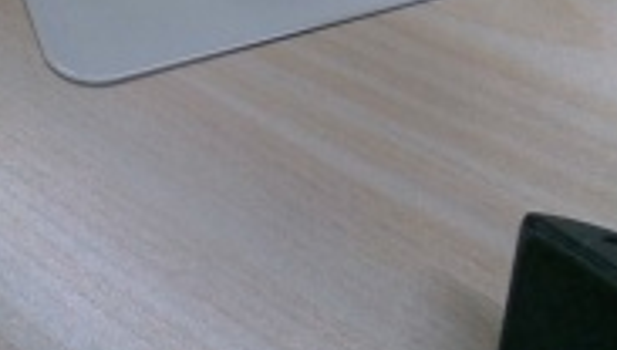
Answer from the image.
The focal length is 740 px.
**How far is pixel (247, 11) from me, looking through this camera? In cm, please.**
13.7 cm.

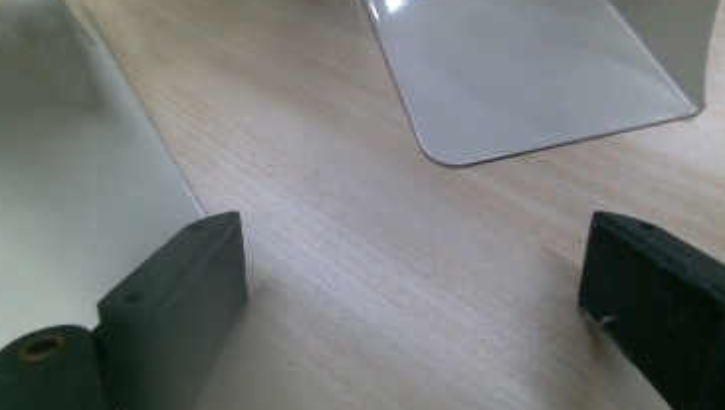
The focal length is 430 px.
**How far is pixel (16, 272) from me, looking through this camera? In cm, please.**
10.8 cm.

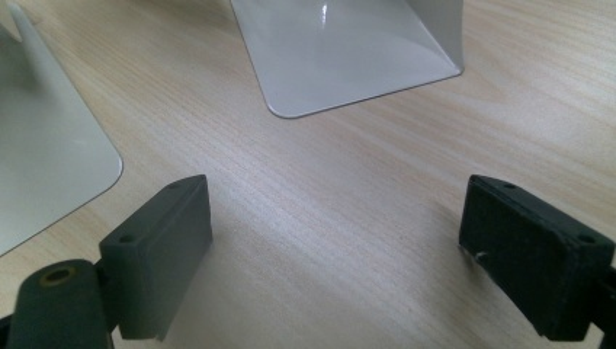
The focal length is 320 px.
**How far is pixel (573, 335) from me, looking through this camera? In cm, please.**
6.1 cm.

